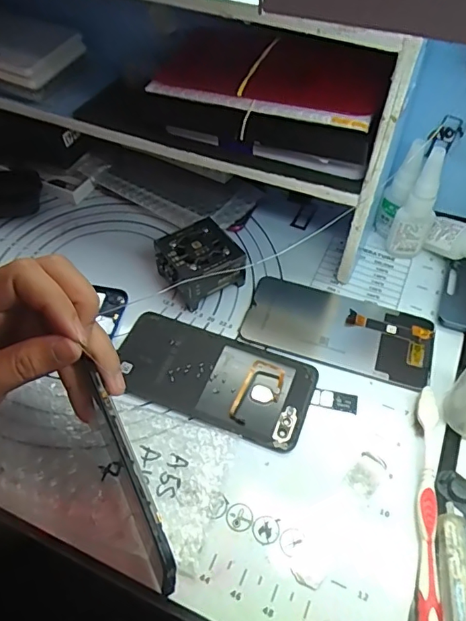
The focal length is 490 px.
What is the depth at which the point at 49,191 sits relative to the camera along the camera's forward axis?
0.480 metres

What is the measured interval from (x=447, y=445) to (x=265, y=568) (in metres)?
0.151

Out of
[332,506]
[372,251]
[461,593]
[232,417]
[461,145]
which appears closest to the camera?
[461,593]

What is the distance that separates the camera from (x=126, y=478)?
1.054ft

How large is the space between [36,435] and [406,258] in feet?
1.113

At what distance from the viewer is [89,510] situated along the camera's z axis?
0.308m

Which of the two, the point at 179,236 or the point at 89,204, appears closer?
the point at 179,236

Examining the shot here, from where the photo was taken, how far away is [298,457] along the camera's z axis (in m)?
0.337

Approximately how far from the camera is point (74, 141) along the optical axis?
43.8cm

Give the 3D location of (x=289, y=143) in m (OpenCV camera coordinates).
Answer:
(0.041, -0.122, 0.360)

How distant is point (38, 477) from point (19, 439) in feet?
0.116

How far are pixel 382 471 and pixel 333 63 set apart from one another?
336mm

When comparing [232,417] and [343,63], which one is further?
[343,63]

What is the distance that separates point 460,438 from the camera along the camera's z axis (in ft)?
1.139

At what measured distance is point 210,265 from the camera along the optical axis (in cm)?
39.8

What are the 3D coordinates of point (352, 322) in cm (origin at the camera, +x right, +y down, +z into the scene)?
(9.8, 0.9, 40.3)

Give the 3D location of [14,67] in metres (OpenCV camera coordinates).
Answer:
(-0.176, -0.195, 0.396)

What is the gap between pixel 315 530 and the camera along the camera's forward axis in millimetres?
310

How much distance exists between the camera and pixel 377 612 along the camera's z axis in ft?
0.922

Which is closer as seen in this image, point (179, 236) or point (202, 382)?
point (202, 382)

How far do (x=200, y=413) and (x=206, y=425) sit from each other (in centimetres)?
1.1

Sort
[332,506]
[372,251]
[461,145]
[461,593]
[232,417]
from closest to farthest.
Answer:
[461,593]
[332,506]
[232,417]
[461,145]
[372,251]

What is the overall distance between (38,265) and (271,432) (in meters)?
0.189
